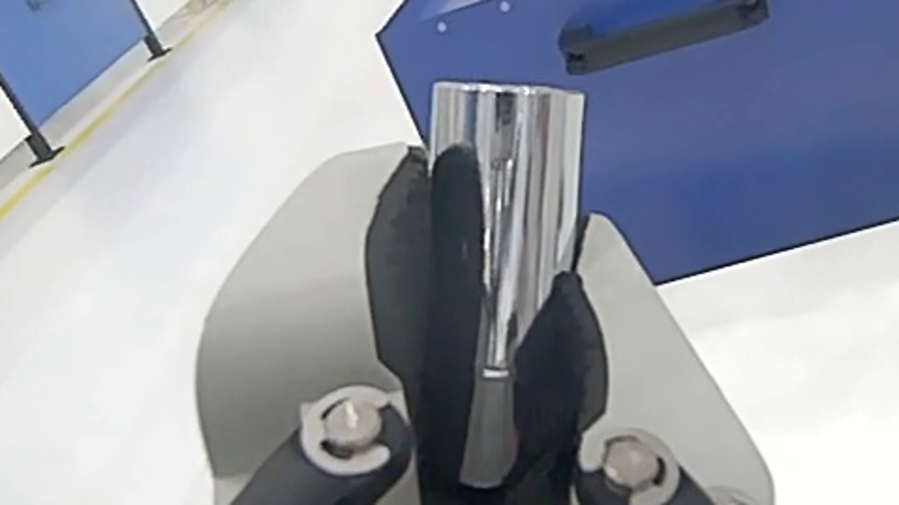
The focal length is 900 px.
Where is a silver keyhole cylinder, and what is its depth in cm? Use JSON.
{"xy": [524, 139], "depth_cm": 11.5}
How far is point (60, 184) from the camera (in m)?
3.85
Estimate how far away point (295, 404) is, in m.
0.09
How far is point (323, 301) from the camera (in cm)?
9.6
